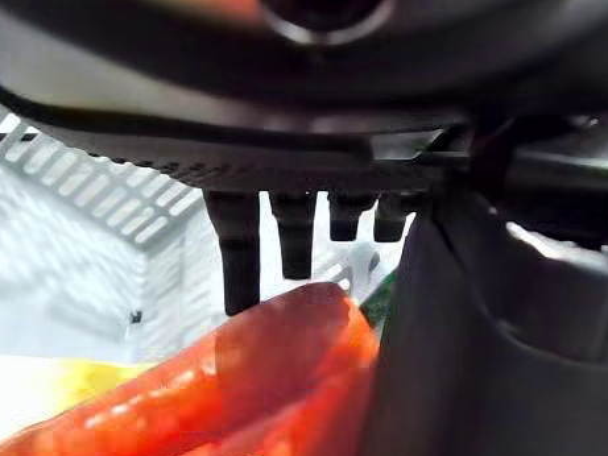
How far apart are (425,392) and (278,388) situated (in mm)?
45

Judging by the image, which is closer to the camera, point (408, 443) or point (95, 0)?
point (95, 0)

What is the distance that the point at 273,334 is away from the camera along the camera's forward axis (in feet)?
0.329

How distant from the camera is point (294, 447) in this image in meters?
0.086

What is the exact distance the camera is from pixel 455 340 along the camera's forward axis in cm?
5.4

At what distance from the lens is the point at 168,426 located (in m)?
0.091

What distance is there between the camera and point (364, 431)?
86 mm

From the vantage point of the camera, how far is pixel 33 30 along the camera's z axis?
1.82 inches

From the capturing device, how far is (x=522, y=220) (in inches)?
2.23

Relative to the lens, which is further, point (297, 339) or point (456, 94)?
point (297, 339)

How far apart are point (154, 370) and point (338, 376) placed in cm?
4.6

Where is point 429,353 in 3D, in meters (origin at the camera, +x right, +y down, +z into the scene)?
(0.020, 0.020, 0.060)

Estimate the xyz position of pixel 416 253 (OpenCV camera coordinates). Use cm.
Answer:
(2.0, 0.5, 6.9)

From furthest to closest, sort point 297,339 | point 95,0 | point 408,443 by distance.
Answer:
point 297,339
point 408,443
point 95,0

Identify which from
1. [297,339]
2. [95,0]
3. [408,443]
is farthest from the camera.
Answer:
[297,339]

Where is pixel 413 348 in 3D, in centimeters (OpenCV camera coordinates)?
(1.9, 2.1, 6.5)

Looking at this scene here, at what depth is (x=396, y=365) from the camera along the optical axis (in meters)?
0.071

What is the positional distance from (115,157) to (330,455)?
7.8 cm

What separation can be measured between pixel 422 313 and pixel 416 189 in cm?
2.4

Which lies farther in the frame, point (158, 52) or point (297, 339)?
point (297, 339)

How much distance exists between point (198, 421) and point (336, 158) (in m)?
0.070

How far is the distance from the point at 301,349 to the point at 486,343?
0.057 meters

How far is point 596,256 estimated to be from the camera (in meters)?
0.044
